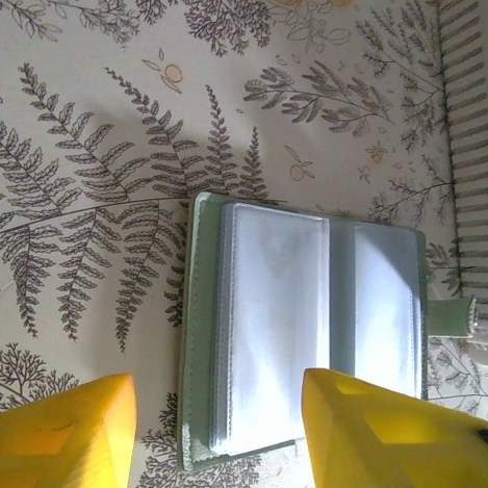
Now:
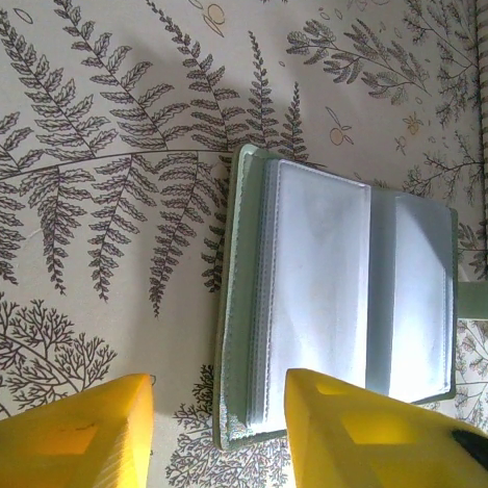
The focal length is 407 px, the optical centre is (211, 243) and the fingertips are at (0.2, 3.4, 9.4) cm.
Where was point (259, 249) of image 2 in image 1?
[217, 286]
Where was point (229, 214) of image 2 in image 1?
[187, 256]
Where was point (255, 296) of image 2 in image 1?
[214, 329]
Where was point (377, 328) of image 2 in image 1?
[339, 351]
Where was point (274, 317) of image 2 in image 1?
[233, 348]
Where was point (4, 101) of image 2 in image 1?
out of view
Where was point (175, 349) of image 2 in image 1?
[141, 380]
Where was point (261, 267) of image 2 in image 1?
[219, 303]
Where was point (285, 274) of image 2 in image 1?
[243, 308]
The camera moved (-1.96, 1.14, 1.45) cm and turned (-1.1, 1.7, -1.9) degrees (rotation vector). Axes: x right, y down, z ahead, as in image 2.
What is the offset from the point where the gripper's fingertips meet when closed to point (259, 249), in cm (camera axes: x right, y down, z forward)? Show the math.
Match in image 1: (217, 286)
Lens distortion: small
Without the rotation = (217, 286) rotated by (1.1, -1.7, 1.9) degrees = (204, 278)
Parallax in x = 204 − 259 = -55 px
Pixels from centre = 204 − 211 = -7 px
Depth = (focal length × move right − pixels from centre × move ahead) ÷ parallax = (407 × (-1.96) − (-7) × 1.45) ÷ (-55) = (-797.72 − (-10.15)) ÷ (-55) = -787.57 ÷ (-55) = 14.3 cm
Right of the camera = (x − centre x) × depth ÷ focal length = (259 − 211) × 14.3 ÷ 407 = 1.7 cm
Down from the camera = (y − centre y) × depth ÷ focal length = (249 − 243) × 14.3 ÷ 407 = 0.2 cm
Offset = (right, down, depth) − fingertips = (1.7, 0.2, 14.3) − (0.2, 3.4, 9.4) = (1.5, -3.2, 4.9) cm
Between the fingers? no
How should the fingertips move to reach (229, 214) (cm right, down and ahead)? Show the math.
Match in image 1: (187, 256)
Lens distortion: small
Without the rotation = (187, 256) rotated by (1.1, -1.7, 1.9) degrees = (175, 247)
Parallax in x = 175 − 229 = -54 px
Pixels from centre = 175 − 211 = -36 px
Depth = (focal length × move right − pixels from centre × move ahead) ÷ parallax = (407 × (-1.96) − (-36) × 1.45) ÷ (-54) = (-797.72 − (-52.2)) ÷ (-54) = -745.52 ÷ (-54) = 13.8 cm
Right of the camera = (x − centre x) × depth ÷ focal length = (229 − 211) × 13.8 ÷ 407 = 0.6 cm
Down from the camera = (y − centre y) × depth ÷ focal length = (214 − 243) × 13.8 ÷ 407 = -1.0 cm
Offset = (right, down, depth) − fingertips = (0.6, -1.0, 13.8) − (0.2, 3.4, 9.4) = (0.4, -4.4, 4.4) cm
Between the fingers? no
